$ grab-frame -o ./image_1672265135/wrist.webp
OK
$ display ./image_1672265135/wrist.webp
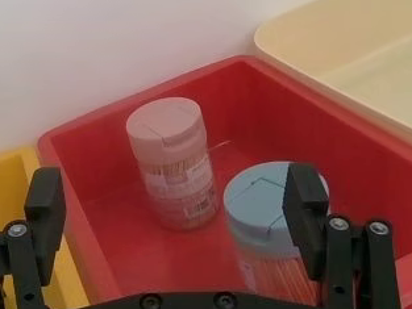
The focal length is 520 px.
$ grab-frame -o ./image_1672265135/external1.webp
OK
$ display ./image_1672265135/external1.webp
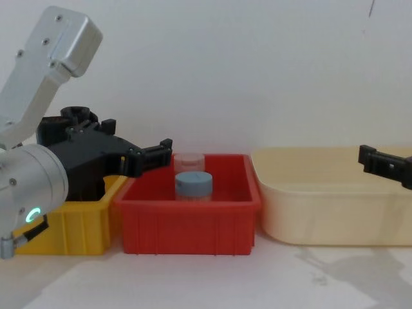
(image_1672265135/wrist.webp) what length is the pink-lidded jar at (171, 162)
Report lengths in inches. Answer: roughly 3.6 inches
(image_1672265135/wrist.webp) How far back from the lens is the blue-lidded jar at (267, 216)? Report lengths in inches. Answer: roughly 9.5 inches
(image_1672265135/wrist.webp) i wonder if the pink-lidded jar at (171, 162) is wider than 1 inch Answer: yep
